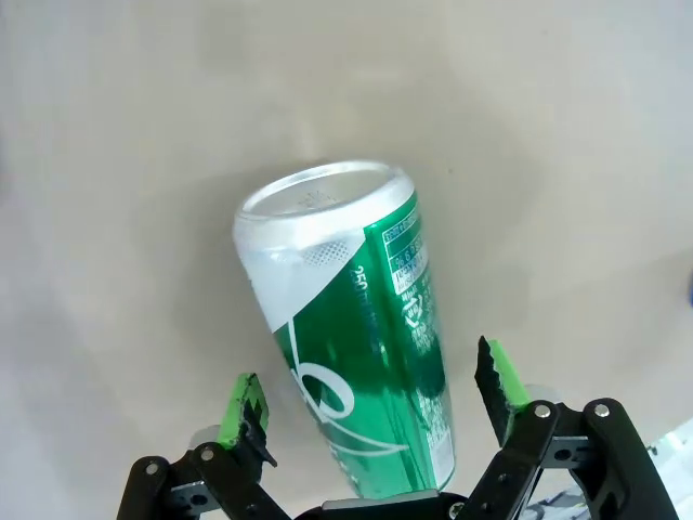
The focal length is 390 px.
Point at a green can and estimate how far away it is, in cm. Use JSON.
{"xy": [330, 244], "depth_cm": 8.5}
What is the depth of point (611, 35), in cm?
11.5
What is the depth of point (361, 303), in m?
0.09
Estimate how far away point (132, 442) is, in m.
0.18
